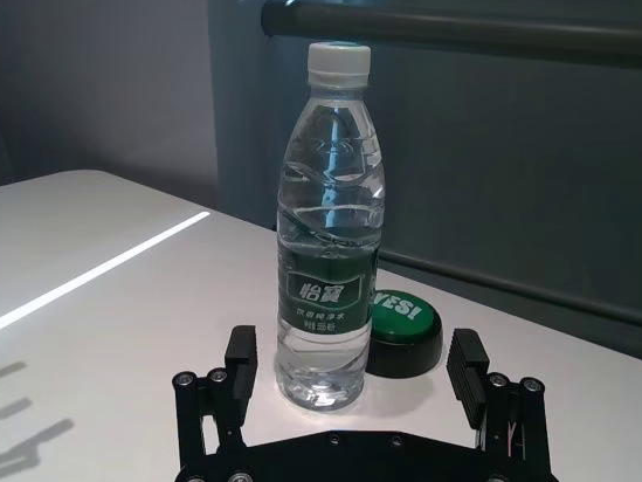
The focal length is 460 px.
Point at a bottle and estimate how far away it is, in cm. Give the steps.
Pixel: (326, 267)
Endpoints: (328, 410), (333, 44)
Size in the image = √((333 − 328)² + (410 − 44)²) = 366 px
Actual size ≈ 22.7 cm
Distance = focal length × actual size ÷ size in the image = 460 × 22.7 ÷ 366 = 28.5 cm
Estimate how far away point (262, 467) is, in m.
0.107
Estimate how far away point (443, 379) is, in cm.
36.0
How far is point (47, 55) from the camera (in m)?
0.719
